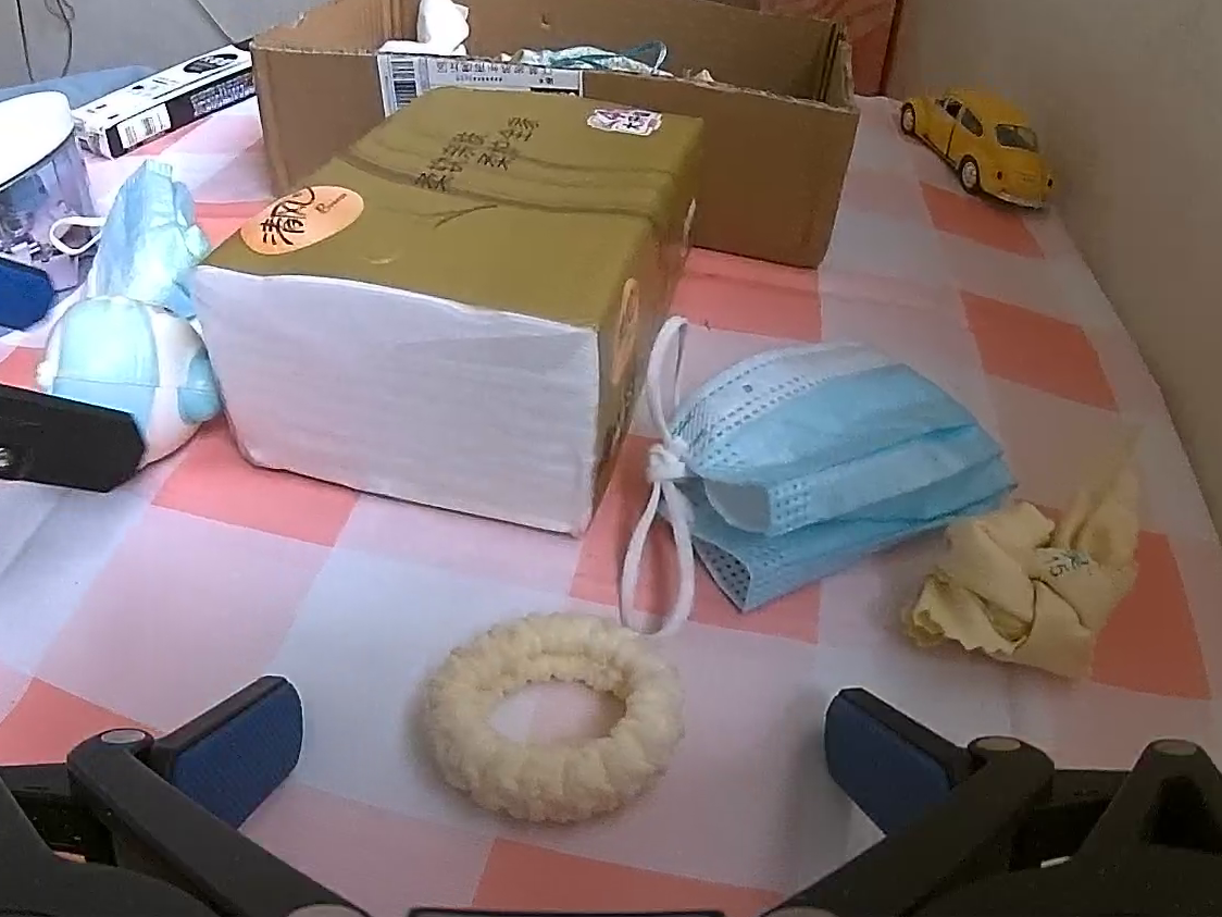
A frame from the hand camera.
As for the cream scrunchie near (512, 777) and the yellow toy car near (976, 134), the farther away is the yellow toy car.
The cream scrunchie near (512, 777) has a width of 4.7 cm.
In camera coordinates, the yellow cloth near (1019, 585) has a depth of 14.6 cm.
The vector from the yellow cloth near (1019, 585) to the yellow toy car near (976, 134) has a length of 30.4 cm.
